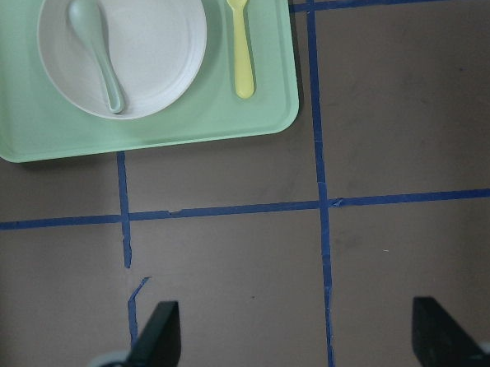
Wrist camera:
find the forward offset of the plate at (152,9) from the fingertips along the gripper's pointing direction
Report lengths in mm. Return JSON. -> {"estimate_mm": 323}
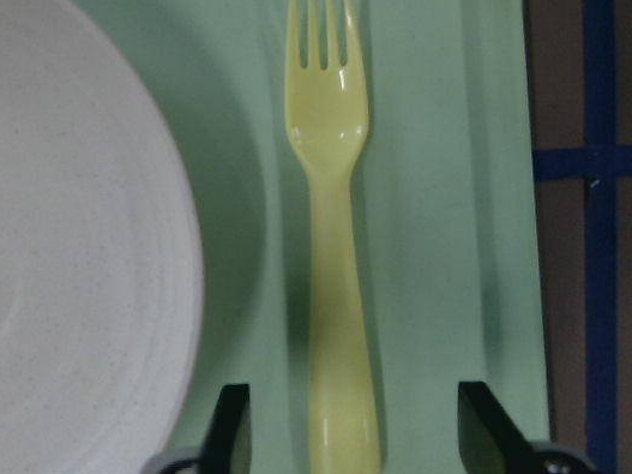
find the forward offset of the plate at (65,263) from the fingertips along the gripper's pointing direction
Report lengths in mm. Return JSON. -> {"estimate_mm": 21}
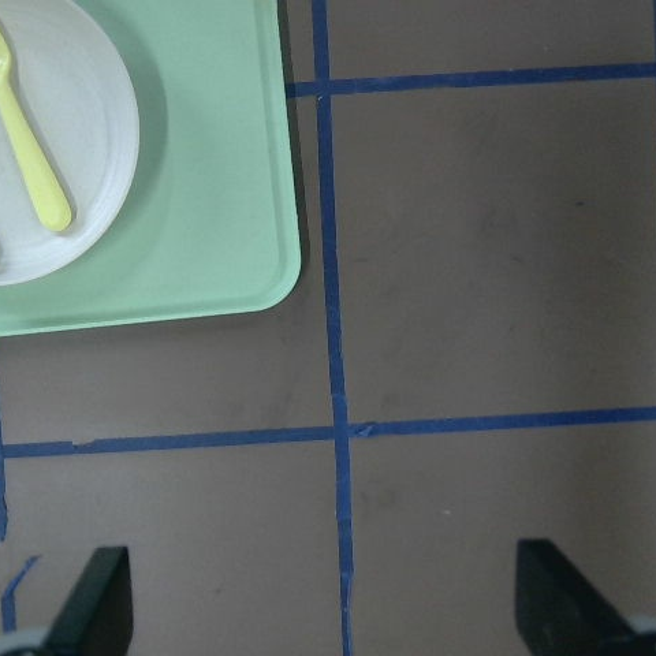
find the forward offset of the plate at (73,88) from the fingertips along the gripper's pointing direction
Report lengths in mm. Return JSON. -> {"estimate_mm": 290}
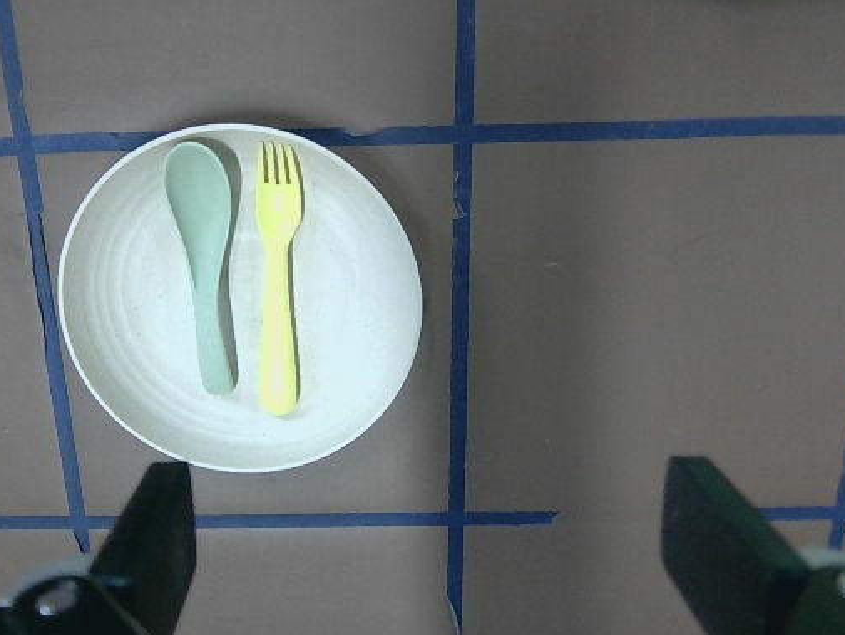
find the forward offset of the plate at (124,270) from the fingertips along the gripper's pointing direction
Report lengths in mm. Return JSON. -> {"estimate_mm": 284}
